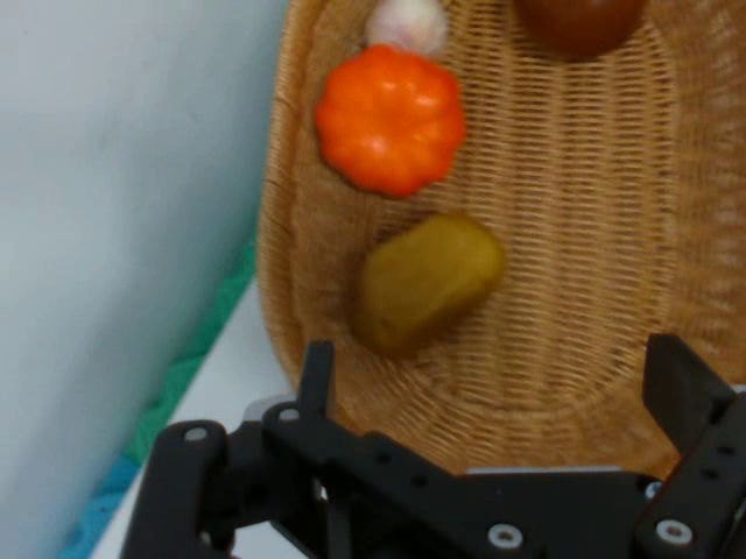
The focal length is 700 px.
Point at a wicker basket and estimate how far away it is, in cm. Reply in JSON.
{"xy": [583, 233], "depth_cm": 40.8}
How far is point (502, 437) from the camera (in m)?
0.391
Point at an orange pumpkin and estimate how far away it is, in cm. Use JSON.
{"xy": [392, 118], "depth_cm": 38.0}
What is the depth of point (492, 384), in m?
0.401
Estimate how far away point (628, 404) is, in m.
0.373
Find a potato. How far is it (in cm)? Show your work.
Location: (424, 283)
Endpoints: (354, 333), (489, 231)
Size in the image = sqrt((489 - 354)^2 + (333 - 231)^2) = 169 px
Physical size: about 9.2 cm
Distance = focal length * physical size / size in the image = 700 * 9.2 / 169 = 38.1 cm
